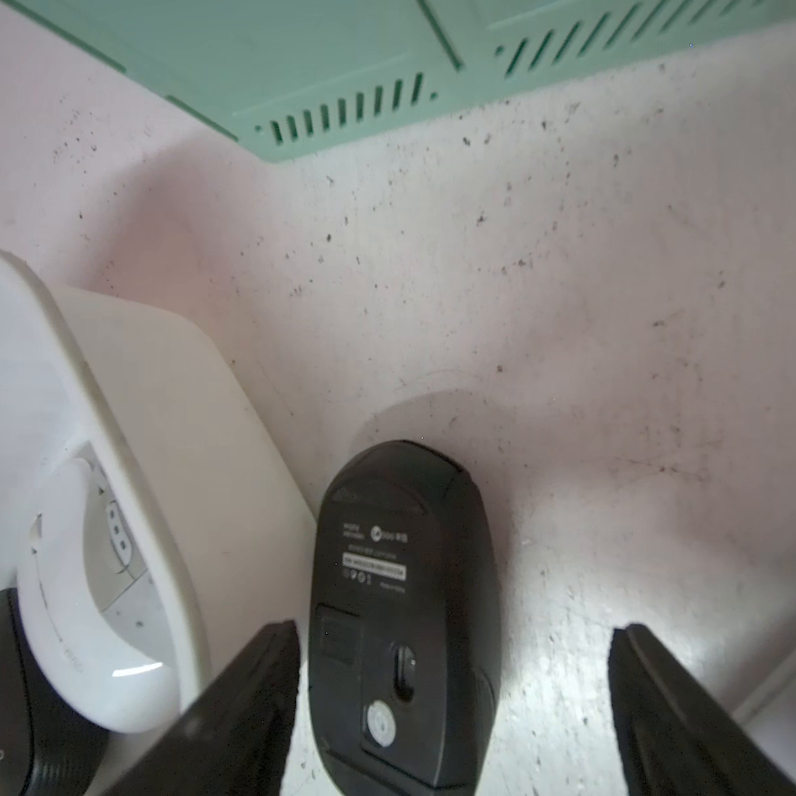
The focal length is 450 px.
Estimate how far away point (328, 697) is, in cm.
12.9
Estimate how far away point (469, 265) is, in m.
0.14
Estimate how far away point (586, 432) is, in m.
0.13
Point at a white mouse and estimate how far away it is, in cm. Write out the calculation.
Location: (93, 617)
Opposite edges: (43, 484), (135, 732)
Span in pixels = √((135 − 43)² + (732 − 484)²) = 265 px
Physical span ≈ 10.2 cm
Distance = focal length × physical span ÷ span in pixels = 450 × 10.2 ÷ 265 = 17.3 cm
